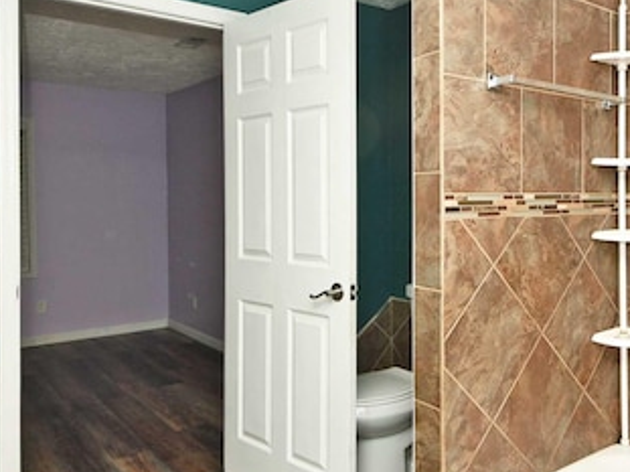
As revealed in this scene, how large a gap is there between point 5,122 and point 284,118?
3.27 feet

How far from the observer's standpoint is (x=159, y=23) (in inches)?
141

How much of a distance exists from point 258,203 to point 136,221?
383cm

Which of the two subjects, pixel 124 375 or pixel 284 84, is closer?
pixel 284 84

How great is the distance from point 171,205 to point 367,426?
4.28 m

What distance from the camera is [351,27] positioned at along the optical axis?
7.01 ft

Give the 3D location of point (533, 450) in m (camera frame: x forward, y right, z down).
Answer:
(1.87, 0.71, 0.69)

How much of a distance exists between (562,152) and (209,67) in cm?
362

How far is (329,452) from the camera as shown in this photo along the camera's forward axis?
7.41 ft

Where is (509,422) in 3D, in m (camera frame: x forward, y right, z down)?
(1.81, 0.61, 0.58)

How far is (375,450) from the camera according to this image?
2.56 m

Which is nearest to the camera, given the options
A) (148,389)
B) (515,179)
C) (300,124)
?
(515,179)

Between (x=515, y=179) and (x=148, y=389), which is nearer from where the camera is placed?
(x=515, y=179)

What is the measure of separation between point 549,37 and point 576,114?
28 centimetres

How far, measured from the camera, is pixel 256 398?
2.66 meters

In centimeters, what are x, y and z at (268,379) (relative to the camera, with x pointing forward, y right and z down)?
(258, -17, 59)

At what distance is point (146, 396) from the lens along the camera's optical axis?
416 cm

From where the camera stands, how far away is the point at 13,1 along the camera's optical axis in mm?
2419

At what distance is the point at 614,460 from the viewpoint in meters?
1.95

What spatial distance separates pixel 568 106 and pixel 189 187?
173 inches

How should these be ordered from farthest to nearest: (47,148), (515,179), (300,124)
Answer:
(47,148)
(300,124)
(515,179)

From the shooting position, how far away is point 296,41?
2367 mm

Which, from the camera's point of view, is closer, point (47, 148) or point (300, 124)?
point (300, 124)
